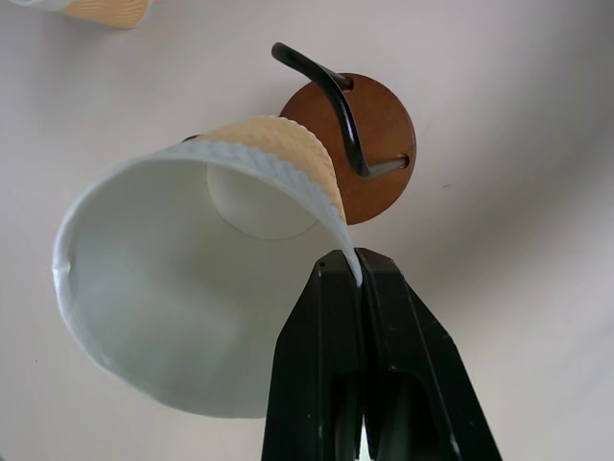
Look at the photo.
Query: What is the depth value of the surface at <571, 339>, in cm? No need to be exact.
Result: 25
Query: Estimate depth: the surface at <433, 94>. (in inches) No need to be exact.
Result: 10
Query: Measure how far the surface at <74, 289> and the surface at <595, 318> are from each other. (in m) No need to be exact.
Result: 0.29
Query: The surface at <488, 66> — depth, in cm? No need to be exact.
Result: 23
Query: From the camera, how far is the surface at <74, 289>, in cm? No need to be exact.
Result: 8
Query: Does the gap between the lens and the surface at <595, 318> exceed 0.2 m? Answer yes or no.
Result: Yes
